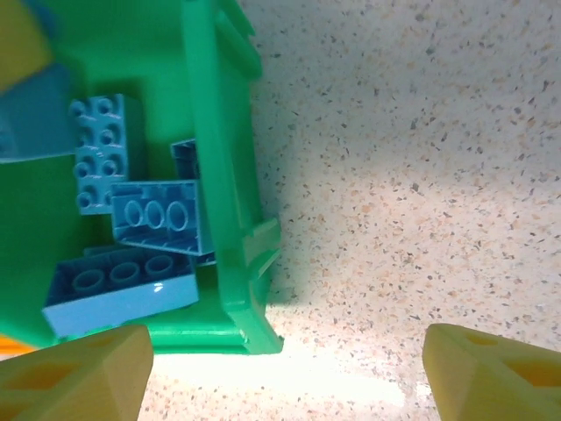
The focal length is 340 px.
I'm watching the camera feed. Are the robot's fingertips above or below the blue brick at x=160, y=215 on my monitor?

Below

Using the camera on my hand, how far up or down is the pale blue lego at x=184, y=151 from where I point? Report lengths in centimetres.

Up: 2.3 cm

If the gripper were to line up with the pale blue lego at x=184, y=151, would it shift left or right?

Left

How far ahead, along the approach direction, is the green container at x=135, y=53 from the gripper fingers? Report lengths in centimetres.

14.5 cm

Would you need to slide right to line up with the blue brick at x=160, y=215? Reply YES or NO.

NO

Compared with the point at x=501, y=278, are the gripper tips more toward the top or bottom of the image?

Bottom

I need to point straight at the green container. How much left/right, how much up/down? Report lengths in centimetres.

Left: 8.5 cm, up: 6.9 cm

